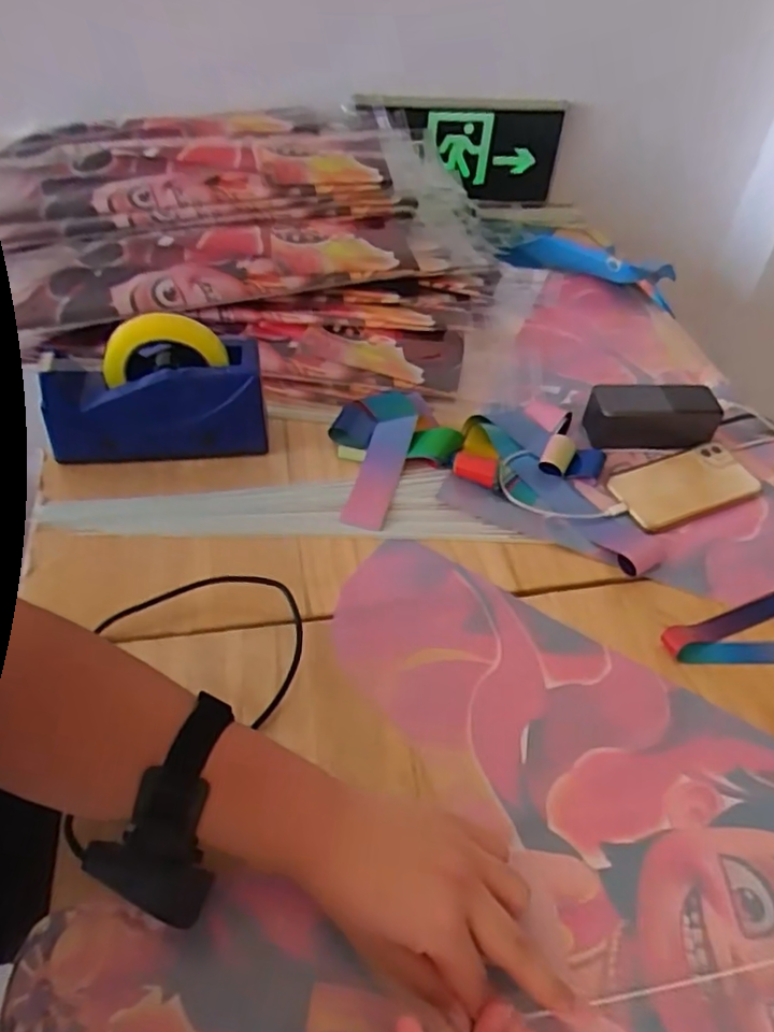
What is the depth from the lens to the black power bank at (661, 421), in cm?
75.9
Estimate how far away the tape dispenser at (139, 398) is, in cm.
66.1
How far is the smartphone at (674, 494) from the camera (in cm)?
70.9
